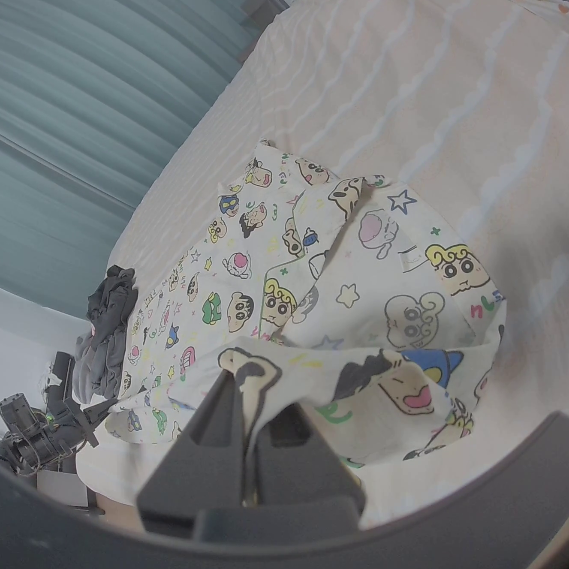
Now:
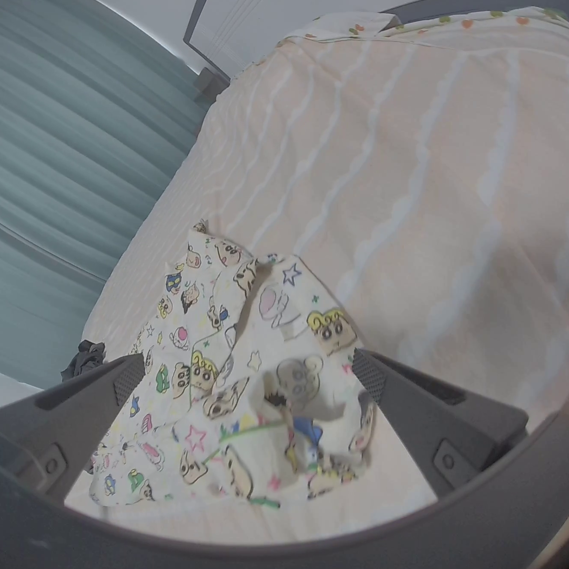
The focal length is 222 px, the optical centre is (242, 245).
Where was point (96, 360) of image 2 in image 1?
[126, 286]
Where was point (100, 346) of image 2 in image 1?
[130, 271]
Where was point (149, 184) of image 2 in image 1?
[185, 110]
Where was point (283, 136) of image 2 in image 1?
[377, 56]
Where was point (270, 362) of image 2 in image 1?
[375, 297]
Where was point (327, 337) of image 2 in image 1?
[450, 274]
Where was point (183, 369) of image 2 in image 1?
[242, 300]
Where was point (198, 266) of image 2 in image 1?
[267, 185]
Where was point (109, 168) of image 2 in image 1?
[143, 91]
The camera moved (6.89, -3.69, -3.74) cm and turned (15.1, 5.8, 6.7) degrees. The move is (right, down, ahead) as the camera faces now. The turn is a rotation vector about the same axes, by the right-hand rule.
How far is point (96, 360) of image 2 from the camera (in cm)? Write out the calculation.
In image 1: (126, 286)
Lens distortion: too large to triangulate
Depth: about 59.1 cm
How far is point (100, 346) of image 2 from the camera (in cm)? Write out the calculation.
In image 1: (130, 271)
Lens distortion: too large to triangulate
Depth: about 69.1 cm
